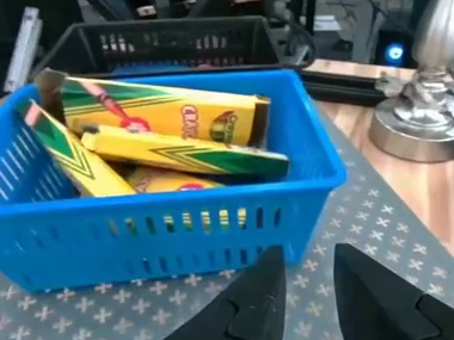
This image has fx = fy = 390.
1. Say someone nudges the grey perforated metal stand @ [382, 236] straight toward the middle of the picture. Would it slide left or right?
left
2. With 12 o'clock as straight ahead, which is closer to the direction of the grey perforated metal stand @ [382, 236] for a viewer at the camera looking where it looks: 9 o'clock or 3 o'clock?
3 o'clock
3. If I flick the blue slotted plastic bin @ [139, 215] sideways toward whichever left-or-right border of the image is closest, does it go right or left?
left
